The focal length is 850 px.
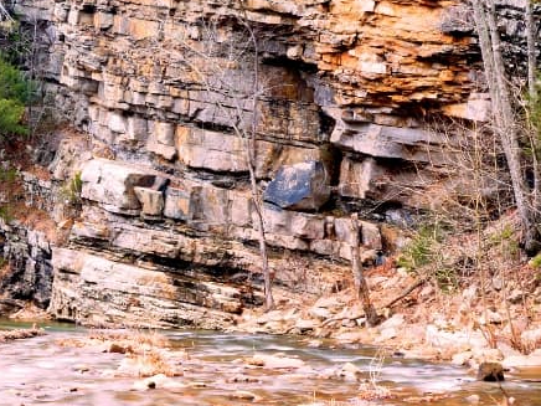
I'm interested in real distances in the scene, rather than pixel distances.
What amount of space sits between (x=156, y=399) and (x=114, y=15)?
23.5 m

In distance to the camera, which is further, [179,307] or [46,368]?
[179,307]

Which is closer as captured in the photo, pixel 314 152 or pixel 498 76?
pixel 498 76

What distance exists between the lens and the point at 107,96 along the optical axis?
102ft

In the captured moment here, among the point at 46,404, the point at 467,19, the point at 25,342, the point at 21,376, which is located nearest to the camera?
the point at 46,404

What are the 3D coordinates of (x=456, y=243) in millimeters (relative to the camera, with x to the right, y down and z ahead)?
(4454, 983, 20499)

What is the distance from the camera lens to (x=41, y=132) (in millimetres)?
37293

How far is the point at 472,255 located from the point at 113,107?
16.8 meters

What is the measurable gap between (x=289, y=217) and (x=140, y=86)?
767 centimetres

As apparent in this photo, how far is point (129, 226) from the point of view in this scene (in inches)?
1095

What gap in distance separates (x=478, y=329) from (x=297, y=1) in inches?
521

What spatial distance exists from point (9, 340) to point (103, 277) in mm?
9764

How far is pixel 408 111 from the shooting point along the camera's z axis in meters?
25.0

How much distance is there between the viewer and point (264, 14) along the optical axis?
1054 inches

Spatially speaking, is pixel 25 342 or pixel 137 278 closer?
pixel 25 342

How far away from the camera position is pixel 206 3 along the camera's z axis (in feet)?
92.8

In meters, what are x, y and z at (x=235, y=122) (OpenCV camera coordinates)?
(-1.15, -2.63, 27.88)

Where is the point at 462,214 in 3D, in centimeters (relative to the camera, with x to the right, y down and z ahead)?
(439, 26, 1955)

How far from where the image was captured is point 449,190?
22.3 m

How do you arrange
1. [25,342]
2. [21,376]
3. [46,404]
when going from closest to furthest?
1. [46,404]
2. [21,376]
3. [25,342]

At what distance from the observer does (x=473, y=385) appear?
11.0 metres

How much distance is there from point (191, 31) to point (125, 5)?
11.0ft

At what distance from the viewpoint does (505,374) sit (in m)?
12.0
